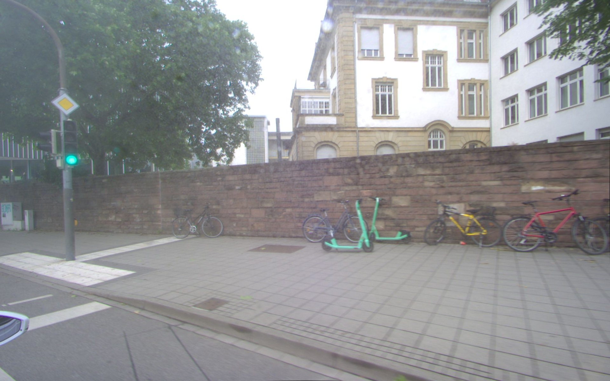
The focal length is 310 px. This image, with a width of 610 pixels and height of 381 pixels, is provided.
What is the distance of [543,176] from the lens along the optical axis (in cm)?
696

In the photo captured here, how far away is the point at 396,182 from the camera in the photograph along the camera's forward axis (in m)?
8.17

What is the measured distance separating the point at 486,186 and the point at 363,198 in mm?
2940

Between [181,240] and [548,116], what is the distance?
22113mm

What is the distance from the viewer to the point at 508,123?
23.4 meters

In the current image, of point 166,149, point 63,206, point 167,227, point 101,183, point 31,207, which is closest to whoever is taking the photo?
point 167,227

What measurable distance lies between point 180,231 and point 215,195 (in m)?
2.00

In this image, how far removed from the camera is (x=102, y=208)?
13126 mm

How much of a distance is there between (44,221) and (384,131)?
21.4m

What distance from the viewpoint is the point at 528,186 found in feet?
23.2

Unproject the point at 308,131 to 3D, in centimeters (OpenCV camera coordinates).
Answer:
(21, -463, 2324)

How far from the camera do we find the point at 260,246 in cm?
822

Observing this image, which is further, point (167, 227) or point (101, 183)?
point (101, 183)

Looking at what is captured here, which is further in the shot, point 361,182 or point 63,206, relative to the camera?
point 63,206

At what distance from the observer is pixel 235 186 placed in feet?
33.6

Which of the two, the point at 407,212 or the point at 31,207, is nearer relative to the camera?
the point at 407,212

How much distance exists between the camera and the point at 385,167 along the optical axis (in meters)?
8.25

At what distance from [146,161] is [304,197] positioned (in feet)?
36.1

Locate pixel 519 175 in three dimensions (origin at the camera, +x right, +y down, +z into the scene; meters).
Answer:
(4.88, -0.46, 7.11)

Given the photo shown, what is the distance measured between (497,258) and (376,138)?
60.8ft

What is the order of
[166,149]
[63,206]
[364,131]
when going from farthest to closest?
[364,131] > [166,149] > [63,206]

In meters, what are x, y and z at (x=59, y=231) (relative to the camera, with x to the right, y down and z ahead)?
(-10.68, 1.48, 13.56)

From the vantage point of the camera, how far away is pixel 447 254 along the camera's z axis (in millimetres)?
6638
